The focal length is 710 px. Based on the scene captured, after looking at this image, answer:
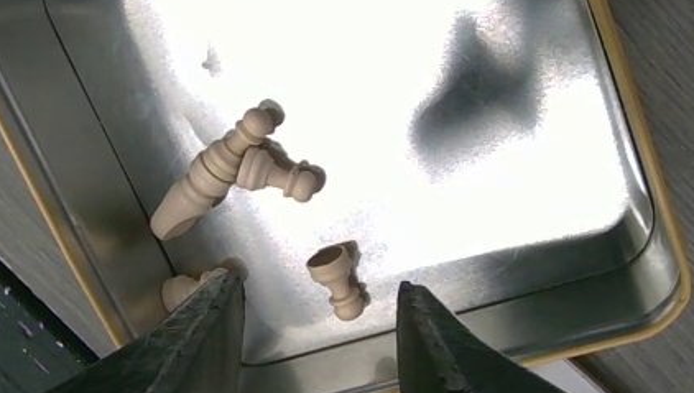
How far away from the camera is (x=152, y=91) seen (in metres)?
0.271

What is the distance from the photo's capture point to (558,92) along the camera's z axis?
241 millimetres

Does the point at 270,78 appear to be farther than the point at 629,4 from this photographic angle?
Yes

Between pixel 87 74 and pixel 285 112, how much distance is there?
8.0cm

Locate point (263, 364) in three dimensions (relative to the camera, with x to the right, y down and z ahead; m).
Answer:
(-0.035, 0.071, 0.299)

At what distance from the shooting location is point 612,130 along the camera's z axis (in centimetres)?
24.1

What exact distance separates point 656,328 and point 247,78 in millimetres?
160

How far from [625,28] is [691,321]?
108 millimetres

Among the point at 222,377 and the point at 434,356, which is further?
the point at 222,377

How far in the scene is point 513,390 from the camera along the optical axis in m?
0.087

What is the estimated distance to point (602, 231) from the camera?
253 mm

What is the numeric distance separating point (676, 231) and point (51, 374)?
0.914 ft

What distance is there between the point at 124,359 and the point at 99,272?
16.2cm

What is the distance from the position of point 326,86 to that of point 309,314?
0.092 metres

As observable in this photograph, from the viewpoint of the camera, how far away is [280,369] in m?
0.287

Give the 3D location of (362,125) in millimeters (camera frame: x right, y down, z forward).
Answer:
(5, -25, 259)

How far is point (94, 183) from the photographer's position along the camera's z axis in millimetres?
265

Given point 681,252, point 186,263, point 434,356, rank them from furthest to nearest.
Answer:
point 186,263, point 681,252, point 434,356

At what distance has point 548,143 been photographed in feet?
0.811

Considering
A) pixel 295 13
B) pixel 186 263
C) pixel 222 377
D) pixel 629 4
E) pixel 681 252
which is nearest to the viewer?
pixel 222 377

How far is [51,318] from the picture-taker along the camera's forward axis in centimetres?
32.6

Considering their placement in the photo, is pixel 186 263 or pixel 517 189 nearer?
pixel 517 189

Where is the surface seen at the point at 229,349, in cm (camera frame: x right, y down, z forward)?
(-2.2, 2.8, 12.9)
